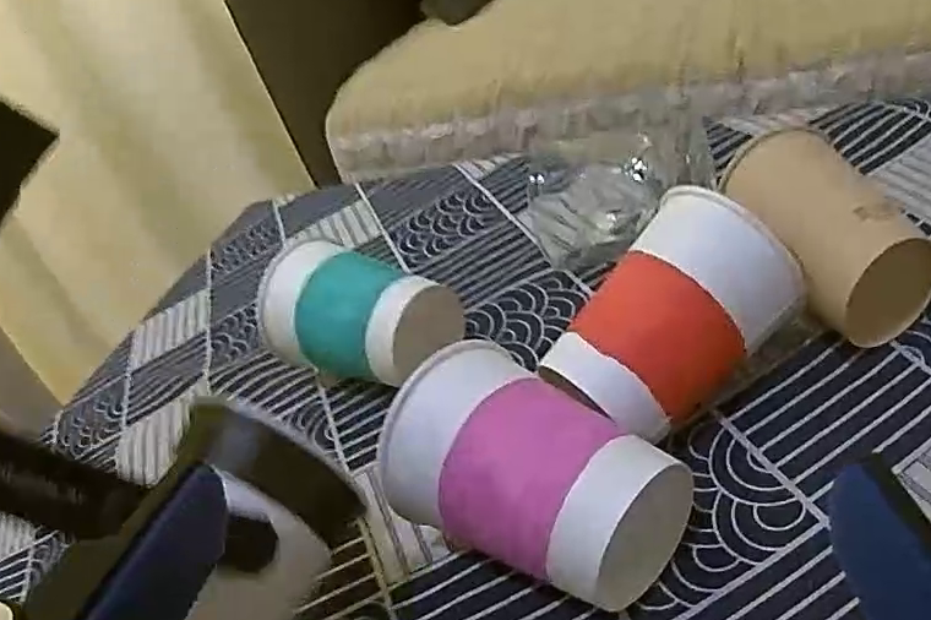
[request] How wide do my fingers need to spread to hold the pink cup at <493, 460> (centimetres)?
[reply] approximately 5.9 centimetres
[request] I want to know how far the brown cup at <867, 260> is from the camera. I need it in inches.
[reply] approximately 10.0 inches
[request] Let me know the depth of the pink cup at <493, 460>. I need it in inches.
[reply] approximately 9.2 inches
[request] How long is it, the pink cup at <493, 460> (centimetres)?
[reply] approximately 10.7 centimetres
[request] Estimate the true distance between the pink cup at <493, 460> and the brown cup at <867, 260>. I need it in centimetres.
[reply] approximately 15.1 centimetres
